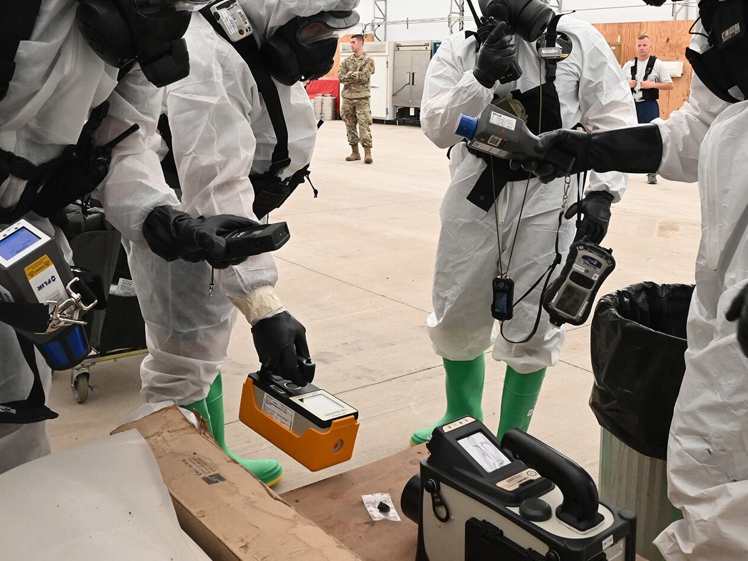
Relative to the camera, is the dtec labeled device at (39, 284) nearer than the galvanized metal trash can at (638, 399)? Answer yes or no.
Yes

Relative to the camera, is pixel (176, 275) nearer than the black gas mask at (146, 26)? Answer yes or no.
No

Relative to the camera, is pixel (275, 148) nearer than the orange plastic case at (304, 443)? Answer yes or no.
No

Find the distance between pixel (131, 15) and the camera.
Looks like 167.1 cm.

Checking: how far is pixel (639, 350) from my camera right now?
I'd estimate 184.3 cm.

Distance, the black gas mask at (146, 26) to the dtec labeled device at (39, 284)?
Looks like 50.5 cm.

